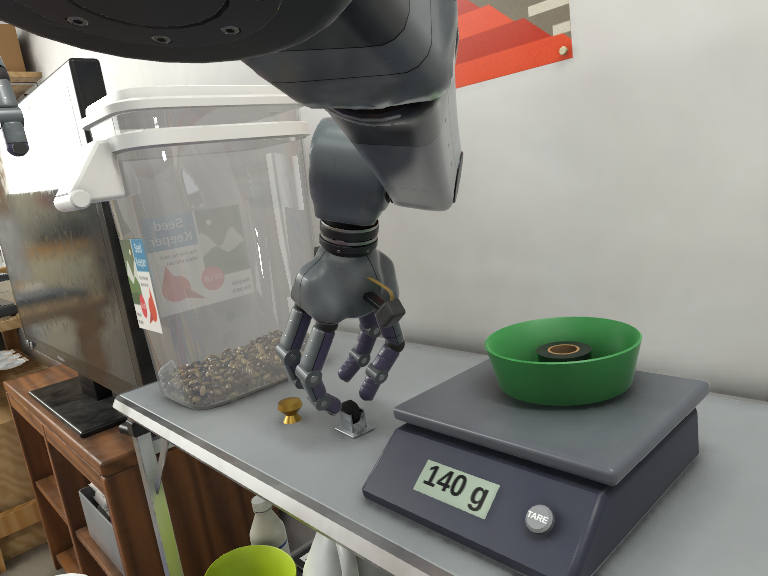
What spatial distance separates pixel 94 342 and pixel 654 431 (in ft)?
4.138

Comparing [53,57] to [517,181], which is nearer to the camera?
[517,181]

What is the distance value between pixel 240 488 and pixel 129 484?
0.903 feet

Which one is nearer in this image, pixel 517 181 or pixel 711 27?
pixel 711 27

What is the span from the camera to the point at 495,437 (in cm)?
46.5

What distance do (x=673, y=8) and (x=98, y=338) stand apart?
125.2 cm

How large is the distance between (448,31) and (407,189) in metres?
0.235

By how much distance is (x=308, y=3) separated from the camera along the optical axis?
0.475 ft

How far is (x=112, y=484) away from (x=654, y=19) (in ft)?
4.135

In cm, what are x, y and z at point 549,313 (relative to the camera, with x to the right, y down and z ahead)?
(22.3, 3.4, 78.3)

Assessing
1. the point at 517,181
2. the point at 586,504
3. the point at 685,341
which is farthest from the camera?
the point at 517,181

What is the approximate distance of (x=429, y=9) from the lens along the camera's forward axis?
22.2 centimetres

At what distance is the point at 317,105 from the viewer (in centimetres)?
25.6

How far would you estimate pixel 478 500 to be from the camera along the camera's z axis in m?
0.446

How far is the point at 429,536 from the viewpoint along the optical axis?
46.0cm

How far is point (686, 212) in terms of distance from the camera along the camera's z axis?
24.68 inches

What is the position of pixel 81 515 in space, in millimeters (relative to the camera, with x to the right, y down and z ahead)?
(-872, 656, 1673)

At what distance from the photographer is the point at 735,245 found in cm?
60.0

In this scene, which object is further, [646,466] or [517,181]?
[517,181]

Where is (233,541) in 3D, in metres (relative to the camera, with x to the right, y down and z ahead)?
(-0.369, 0.621, 1.422)

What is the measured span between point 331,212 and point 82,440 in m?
1.109

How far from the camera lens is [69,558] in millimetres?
2043

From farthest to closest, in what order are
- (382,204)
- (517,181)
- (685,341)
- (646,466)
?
(517,181)
(685,341)
(382,204)
(646,466)
